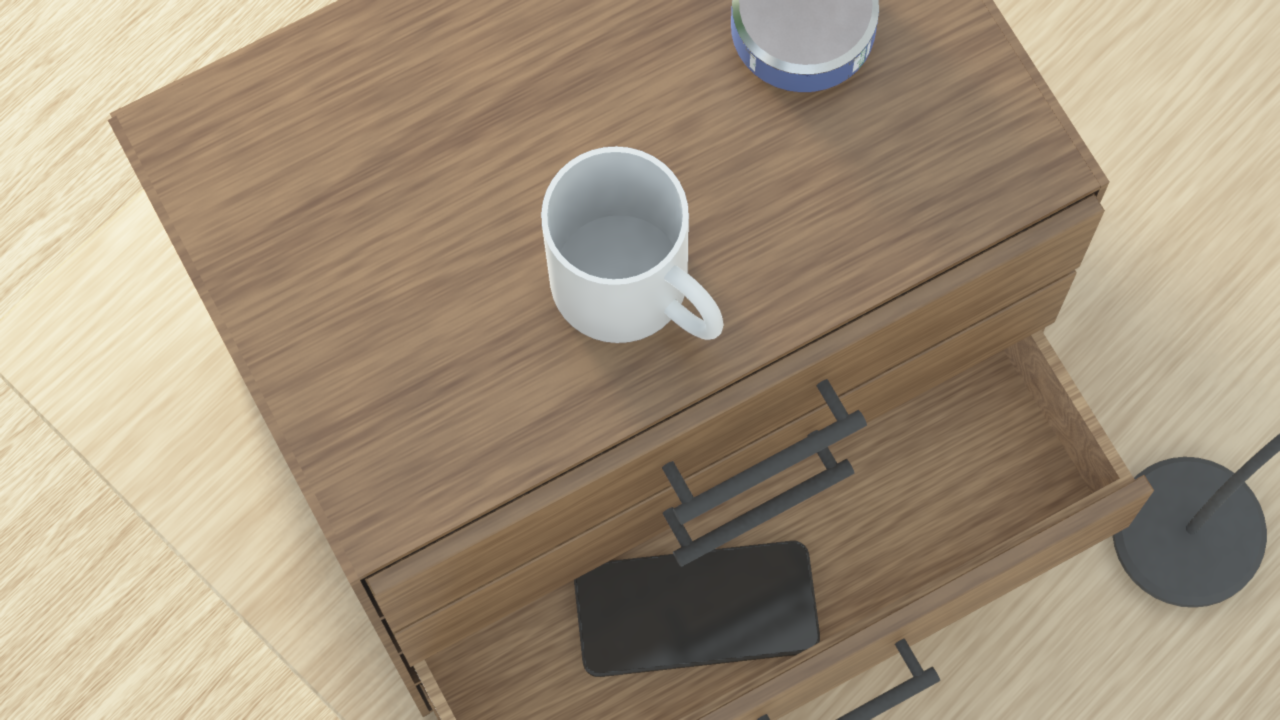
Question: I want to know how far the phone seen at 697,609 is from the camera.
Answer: 1.77 meters

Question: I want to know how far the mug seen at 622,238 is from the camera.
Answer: 1.51 meters

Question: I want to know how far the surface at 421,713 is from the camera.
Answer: 1.86 meters

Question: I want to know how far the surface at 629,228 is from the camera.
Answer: 1.51 meters

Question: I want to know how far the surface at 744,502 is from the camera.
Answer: 1.80 meters

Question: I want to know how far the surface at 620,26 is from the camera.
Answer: 1.55 meters

